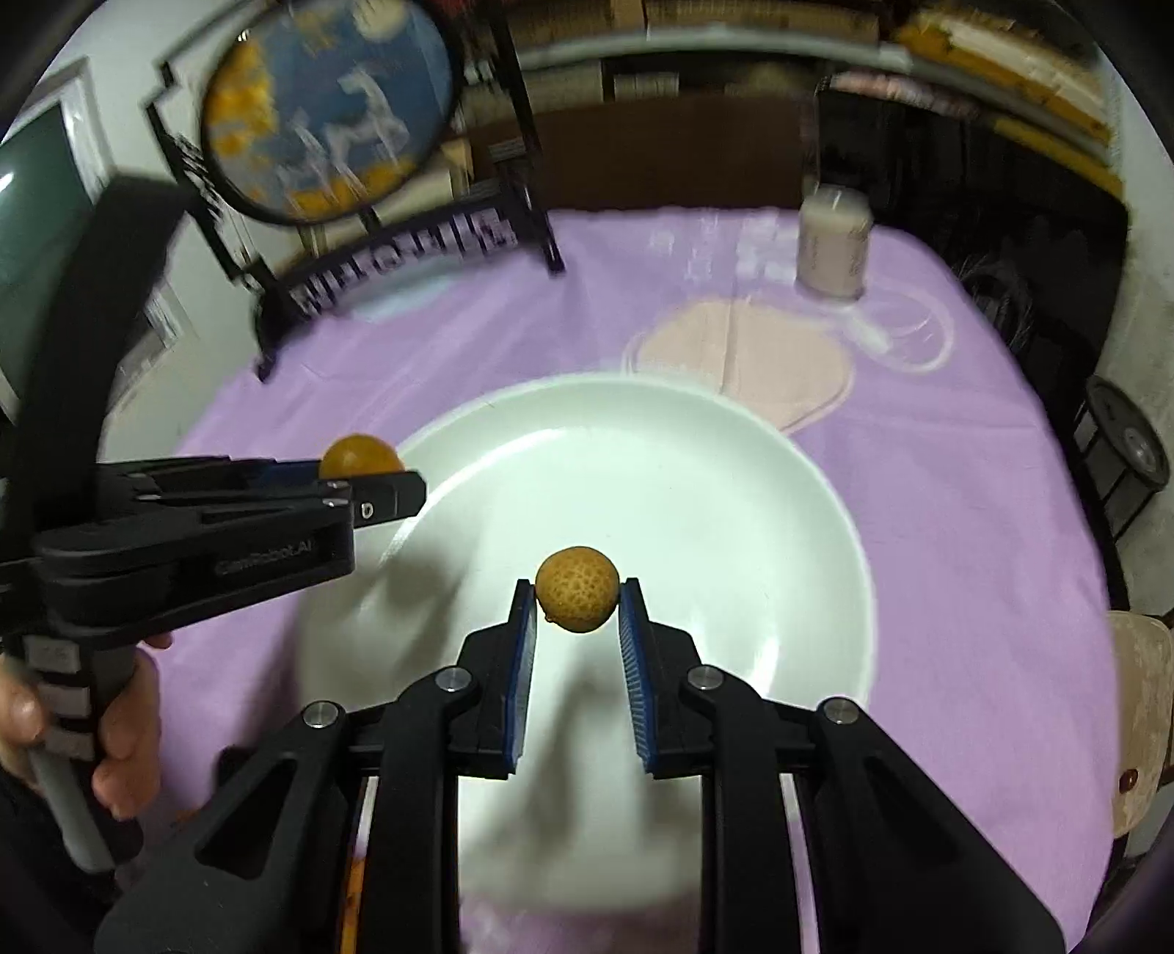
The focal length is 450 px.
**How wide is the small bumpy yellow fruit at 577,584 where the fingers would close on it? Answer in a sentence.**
That'd be about 22 millimeters.

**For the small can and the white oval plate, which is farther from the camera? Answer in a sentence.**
My answer is the small can.

